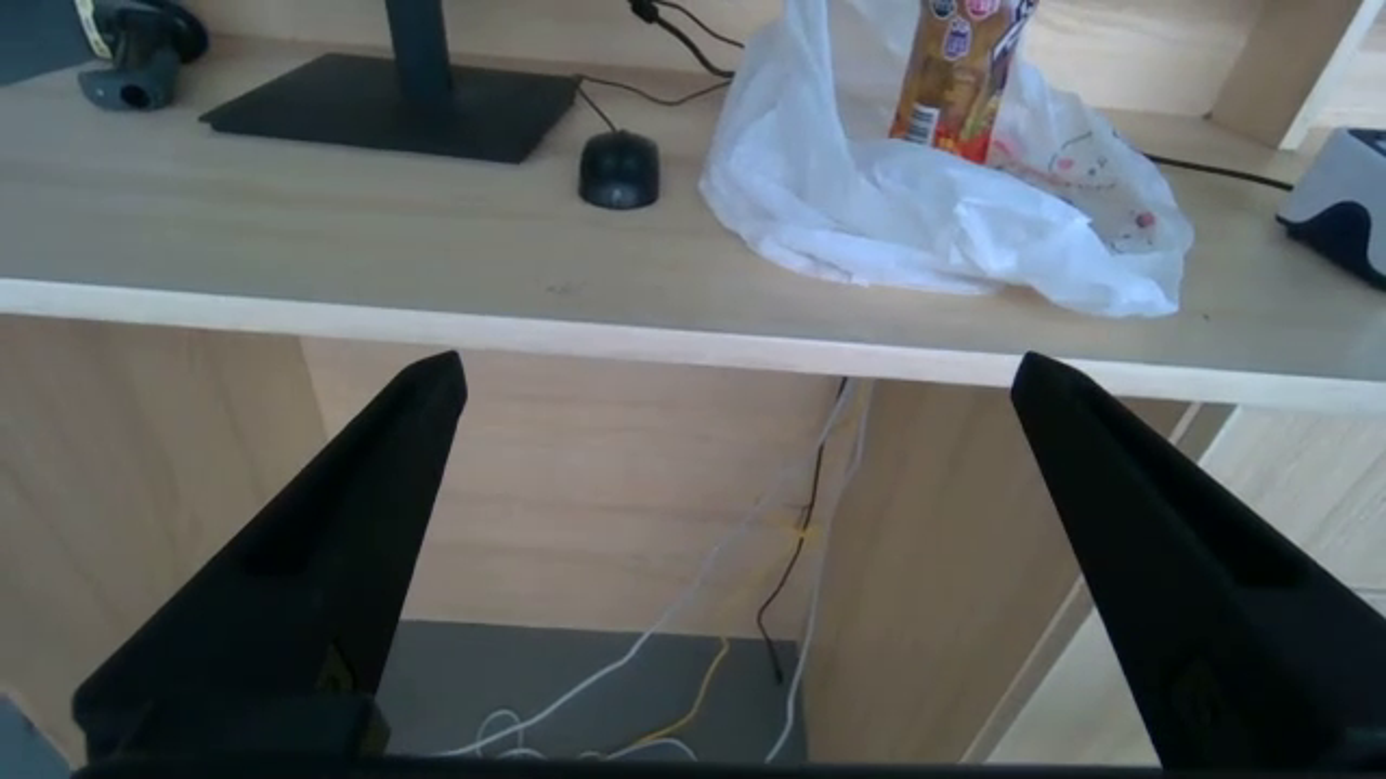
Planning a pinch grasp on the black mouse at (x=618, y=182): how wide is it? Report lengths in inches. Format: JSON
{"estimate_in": 2}
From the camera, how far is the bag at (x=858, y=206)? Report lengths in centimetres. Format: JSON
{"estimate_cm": 36}
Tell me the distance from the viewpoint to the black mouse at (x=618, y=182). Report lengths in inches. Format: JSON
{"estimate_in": 17}
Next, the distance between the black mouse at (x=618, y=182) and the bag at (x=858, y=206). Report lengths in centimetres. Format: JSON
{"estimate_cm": 15}
